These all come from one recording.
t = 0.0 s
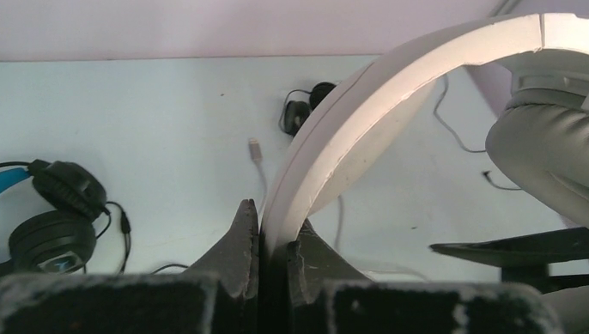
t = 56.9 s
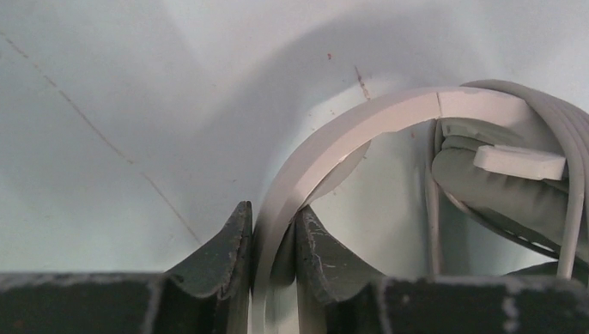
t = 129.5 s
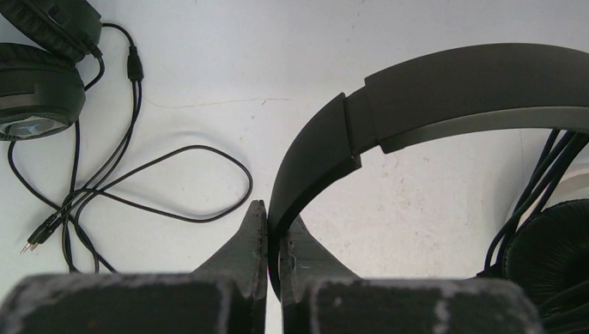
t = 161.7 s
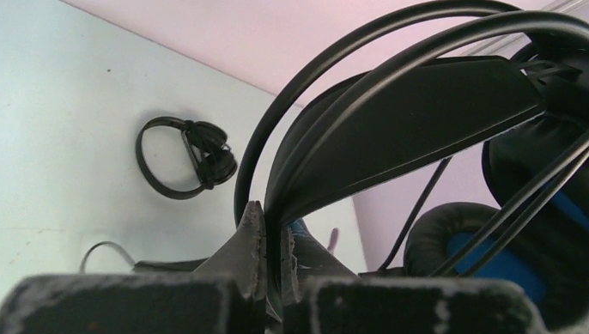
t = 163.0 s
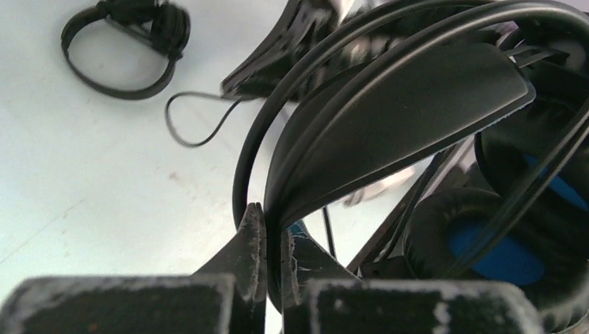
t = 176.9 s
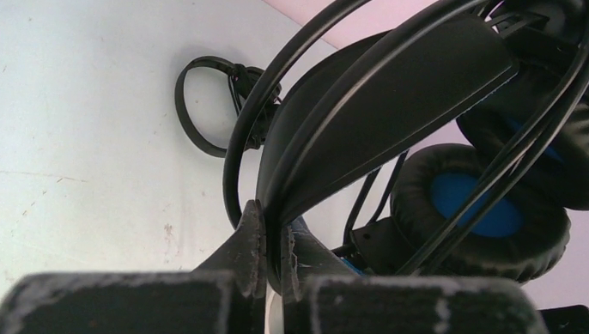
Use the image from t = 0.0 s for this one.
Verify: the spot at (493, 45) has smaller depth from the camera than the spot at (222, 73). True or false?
true
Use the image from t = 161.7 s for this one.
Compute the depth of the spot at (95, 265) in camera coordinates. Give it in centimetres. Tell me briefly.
49.6 centimeters, roughly.
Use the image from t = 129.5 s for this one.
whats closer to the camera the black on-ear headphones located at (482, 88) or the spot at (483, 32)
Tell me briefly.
The black on-ear headphones located at (482, 88).
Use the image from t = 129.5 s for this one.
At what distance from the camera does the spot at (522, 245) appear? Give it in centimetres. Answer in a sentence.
I'd say 16.5 centimeters.
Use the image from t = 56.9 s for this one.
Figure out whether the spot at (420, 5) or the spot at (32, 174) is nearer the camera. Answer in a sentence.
The spot at (32, 174) is in front.
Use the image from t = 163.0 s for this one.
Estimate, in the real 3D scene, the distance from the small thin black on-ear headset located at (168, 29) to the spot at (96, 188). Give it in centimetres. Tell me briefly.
23.7 centimeters or so.
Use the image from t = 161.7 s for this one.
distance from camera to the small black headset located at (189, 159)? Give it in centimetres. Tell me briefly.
67.7 centimeters, roughly.
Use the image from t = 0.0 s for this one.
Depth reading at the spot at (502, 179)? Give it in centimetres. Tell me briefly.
82.9 centimeters or so.
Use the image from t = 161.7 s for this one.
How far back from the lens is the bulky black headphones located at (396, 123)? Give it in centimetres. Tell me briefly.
Roughly 12.3 centimeters from the viewpoint.
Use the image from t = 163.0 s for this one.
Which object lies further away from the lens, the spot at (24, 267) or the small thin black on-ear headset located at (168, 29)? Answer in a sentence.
The small thin black on-ear headset located at (168, 29) is more distant.
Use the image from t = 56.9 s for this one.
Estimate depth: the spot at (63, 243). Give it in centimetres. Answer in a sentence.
The camera is 14.2 centimeters from the spot at (63, 243).
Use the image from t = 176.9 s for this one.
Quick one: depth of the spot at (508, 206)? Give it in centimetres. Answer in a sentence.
I'd estimate 22.7 centimeters.
